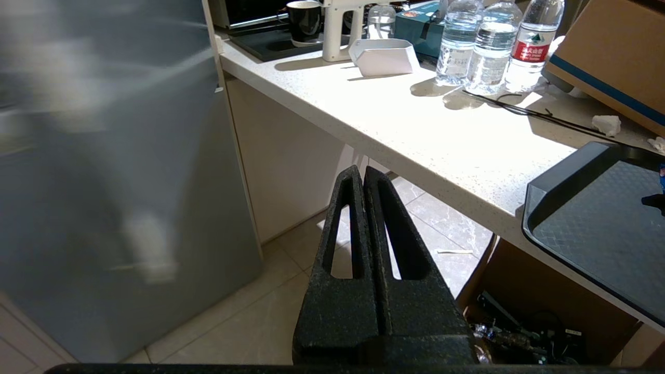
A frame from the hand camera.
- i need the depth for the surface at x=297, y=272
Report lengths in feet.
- 4.4 ft
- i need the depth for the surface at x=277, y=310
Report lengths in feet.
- 4.0 ft
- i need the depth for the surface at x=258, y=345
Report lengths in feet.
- 3.7 ft
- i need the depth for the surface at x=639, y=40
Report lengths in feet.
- 1.6 ft
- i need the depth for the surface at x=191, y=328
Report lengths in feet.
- 3.9 ft
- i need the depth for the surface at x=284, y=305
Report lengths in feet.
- 4.1 ft
